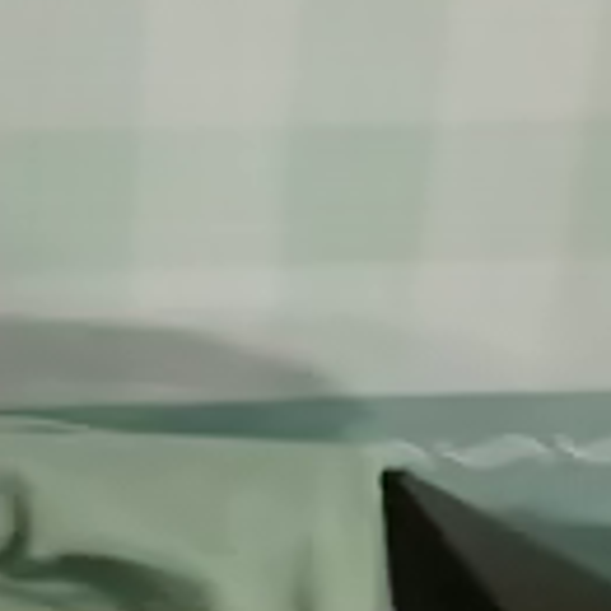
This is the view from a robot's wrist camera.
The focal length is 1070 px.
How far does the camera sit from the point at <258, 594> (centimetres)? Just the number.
32.2
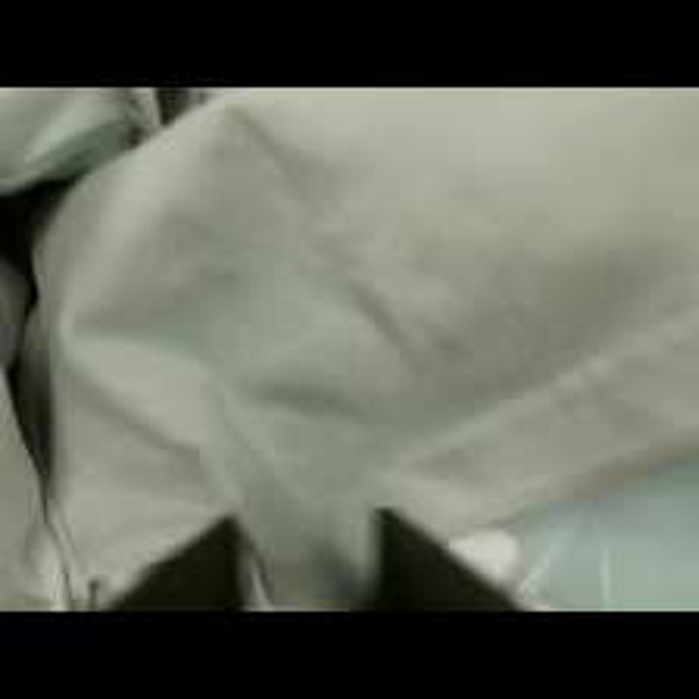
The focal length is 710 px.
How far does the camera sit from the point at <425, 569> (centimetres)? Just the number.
15.0
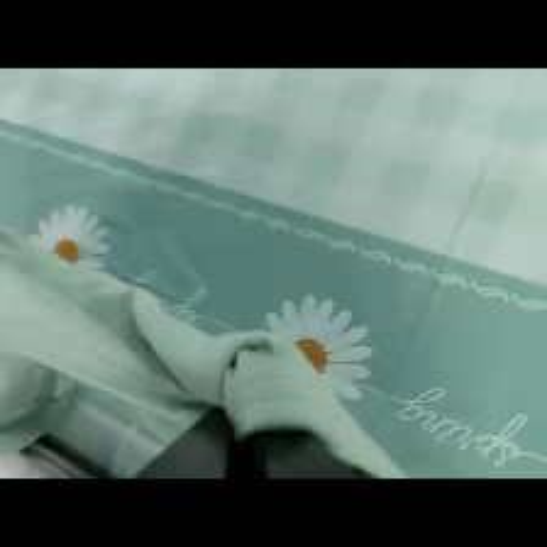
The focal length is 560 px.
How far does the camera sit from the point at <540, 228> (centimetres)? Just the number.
47.3
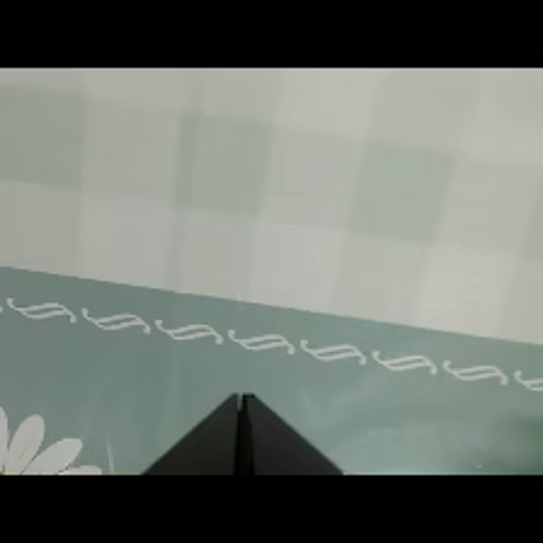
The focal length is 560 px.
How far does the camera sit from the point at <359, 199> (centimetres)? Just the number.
25.8
